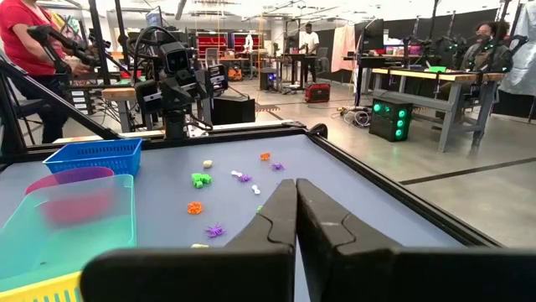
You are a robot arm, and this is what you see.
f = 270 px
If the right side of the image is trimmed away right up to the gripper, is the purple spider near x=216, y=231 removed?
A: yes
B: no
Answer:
B
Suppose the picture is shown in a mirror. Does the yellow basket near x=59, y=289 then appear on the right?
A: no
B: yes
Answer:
B
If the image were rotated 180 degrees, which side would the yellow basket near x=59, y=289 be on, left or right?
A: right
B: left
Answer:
A
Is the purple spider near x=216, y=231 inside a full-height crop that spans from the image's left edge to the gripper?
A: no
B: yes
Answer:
B
